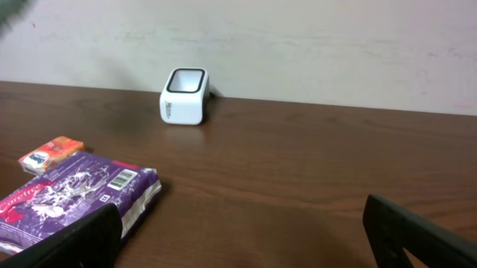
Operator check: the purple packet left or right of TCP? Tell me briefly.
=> Easy: left.
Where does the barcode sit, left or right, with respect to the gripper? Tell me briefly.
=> Left, I think.
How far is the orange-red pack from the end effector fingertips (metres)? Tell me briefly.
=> 0.395m.
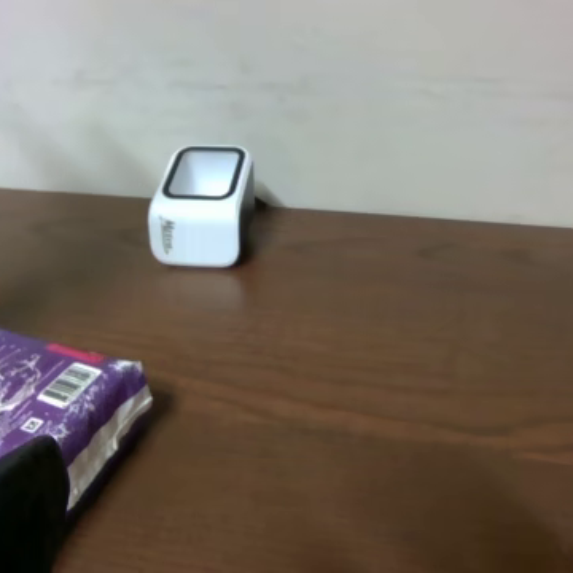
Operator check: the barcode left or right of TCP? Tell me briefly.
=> Easy: left.
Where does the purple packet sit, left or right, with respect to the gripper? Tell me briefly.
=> Left, I think.
